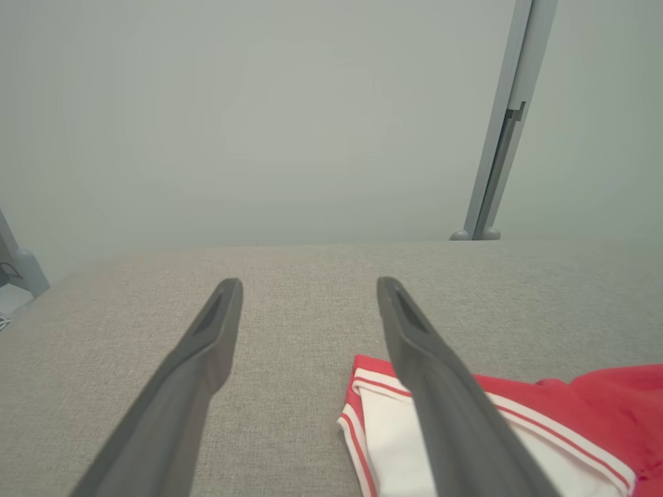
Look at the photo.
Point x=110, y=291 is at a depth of 356 millimeters.
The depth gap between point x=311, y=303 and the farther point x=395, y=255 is 94 millimeters.
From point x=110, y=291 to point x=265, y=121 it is 402 millimeters.
